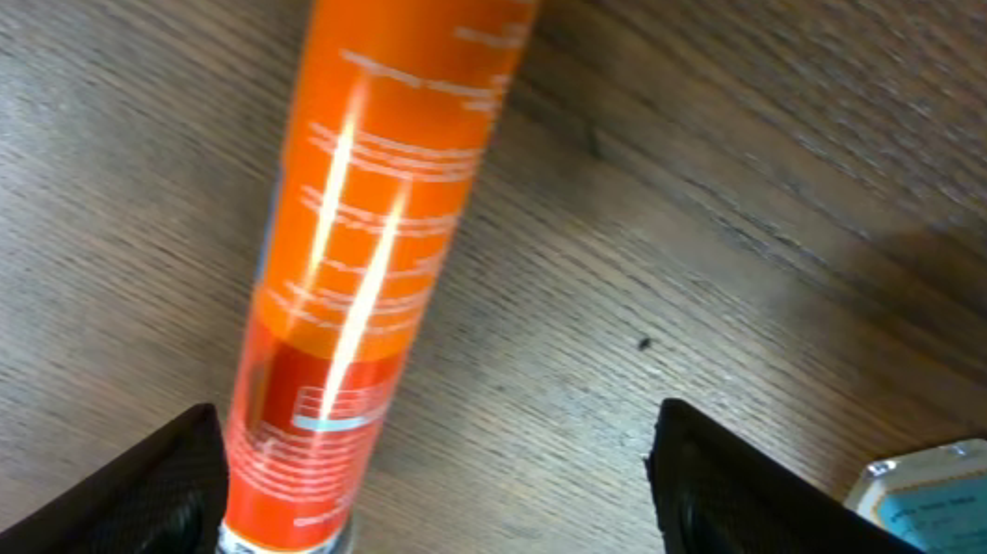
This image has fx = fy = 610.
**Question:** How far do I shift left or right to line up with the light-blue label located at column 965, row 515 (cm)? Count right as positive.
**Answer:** 10.6

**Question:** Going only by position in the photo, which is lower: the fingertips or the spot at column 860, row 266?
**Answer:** the fingertips

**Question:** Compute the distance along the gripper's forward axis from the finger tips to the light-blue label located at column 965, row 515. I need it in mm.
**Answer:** 12

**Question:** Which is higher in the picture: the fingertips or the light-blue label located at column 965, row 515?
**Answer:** the fingertips

